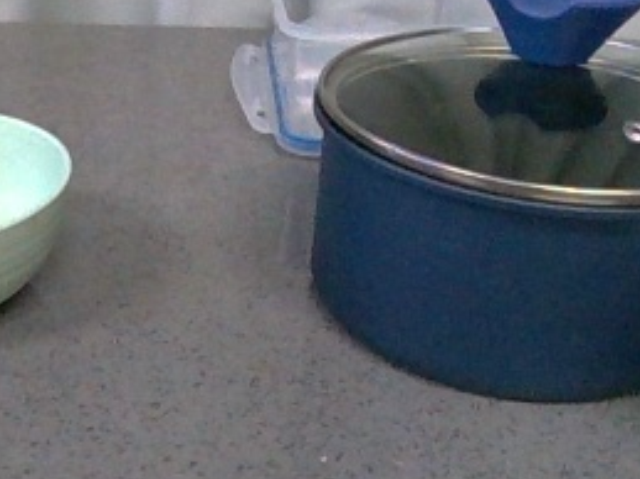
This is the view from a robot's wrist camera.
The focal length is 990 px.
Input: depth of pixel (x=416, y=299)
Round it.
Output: The camera is 37 cm from pixel (x=416, y=299).
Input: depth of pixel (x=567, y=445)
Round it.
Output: The camera is 36 cm from pixel (x=567, y=445).
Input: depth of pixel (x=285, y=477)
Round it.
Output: The camera is 33 cm from pixel (x=285, y=477).
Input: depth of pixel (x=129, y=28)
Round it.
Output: The camera is 74 cm from pixel (x=129, y=28).
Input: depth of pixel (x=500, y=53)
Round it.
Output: The camera is 44 cm from pixel (x=500, y=53).
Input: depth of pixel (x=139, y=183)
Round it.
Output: The camera is 52 cm from pixel (x=139, y=183).
